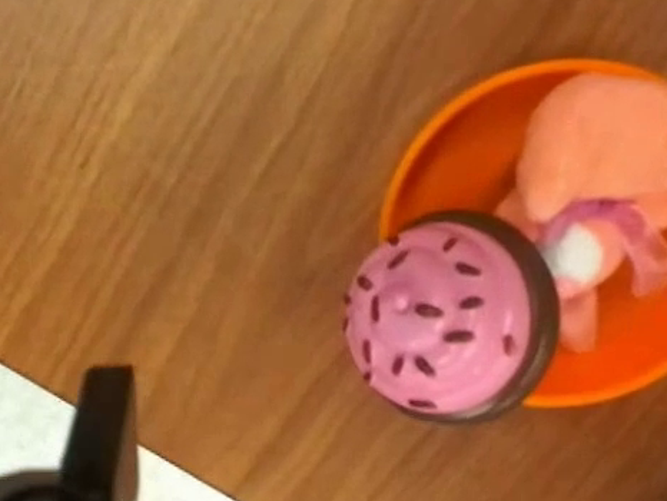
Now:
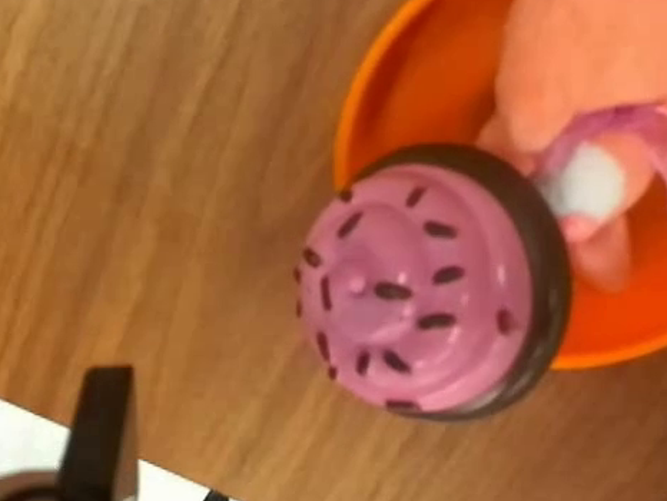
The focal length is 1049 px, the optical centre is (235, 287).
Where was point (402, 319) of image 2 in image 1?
[433, 333]
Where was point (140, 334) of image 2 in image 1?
[188, 348]
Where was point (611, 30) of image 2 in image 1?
[606, 139]
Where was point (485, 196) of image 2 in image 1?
[501, 251]
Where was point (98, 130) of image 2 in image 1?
[181, 174]
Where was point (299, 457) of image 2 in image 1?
[305, 471]
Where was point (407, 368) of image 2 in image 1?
[431, 372]
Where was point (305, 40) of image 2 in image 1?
[361, 123]
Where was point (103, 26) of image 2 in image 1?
[201, 92]
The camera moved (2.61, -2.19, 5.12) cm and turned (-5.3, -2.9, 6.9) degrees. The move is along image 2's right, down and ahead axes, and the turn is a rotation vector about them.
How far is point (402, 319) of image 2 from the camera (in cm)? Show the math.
Match in image 1: (433, 333)
Lens distortion: small
Without the rotation = (433, 333) rotated by (5.3, 2.9, -6.9) degrees = (487, 208)
Disparity in y = 208 - 319 = -111 px
Pixels from centre = 208 - 287 = -79 px
Depth = (focal length * move down - pixels from centre * move ahead) / disparity = (1049 * (-2.19) - (-79) * 5.12) / (-111) = (-2297.31 - (-404.48)) / (-111) = -1892.83 / (-111) = 17.1 cm
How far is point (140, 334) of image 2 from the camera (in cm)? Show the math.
Match in image 1: (188, 348)
Lens distortion: small
Without the rotation = (188, 348) rotated by (5.3, 2.9, -6.9) degrees = (243, 253)
Disparity in x = 243 - 140 = 103 px
Pixels from centre = 243 - 235 = 8 px
Depth = (focal length * move right - pixels from centre * move ahead) / disparity = (1049 * 2.61 - 8 * 5.12) / 103 = (2737.89 - 40.96) / 103 = 2696.93 / 103 = 26.2 cm
